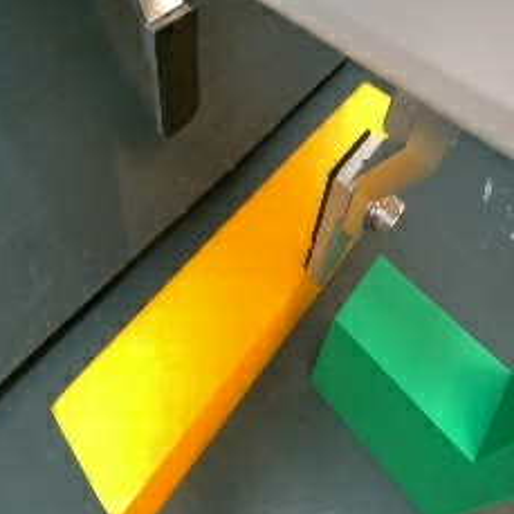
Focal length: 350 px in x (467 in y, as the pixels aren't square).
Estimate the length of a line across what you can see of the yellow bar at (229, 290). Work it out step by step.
Real span ≈ 19.5 cm
Edges: (90, 480), (375, 91)
Apparent span = √((375 - 90)² + (480 - 91)²) = 482 px
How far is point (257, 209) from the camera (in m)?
0.156
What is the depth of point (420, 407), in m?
0.109
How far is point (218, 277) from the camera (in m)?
0.139
